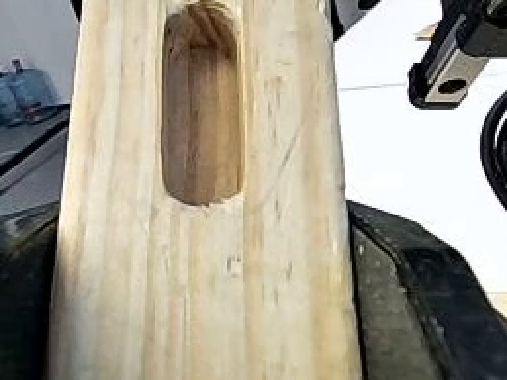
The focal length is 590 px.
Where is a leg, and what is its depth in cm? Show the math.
Location: (216, 324)
Opposite edges: (61, 216), (345, 216)
Size in the image = 345 - 61 = 284 px
Physical size: about 3.8 cm
Distance = focal length * physical size / size in the image = 590 * 3.8 / 284 = 7.9 cm
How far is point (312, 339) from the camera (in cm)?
7.4
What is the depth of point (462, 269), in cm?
6.9
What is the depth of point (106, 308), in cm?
7.5
